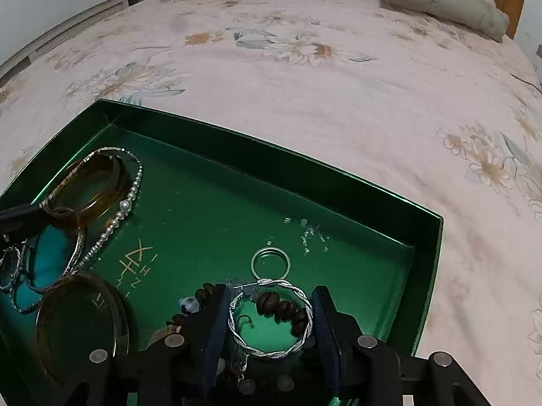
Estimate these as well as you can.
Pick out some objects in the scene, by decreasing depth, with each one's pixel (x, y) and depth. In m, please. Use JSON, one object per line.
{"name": "brown bangle", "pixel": [117, 187], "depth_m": 0.155}
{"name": "pearl necklace", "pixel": [125, 206], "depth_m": 0.152}
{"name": "silver ring", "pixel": [300, 293], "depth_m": 0.124}
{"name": "brown bangle", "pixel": [62, 291], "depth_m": 0.117}

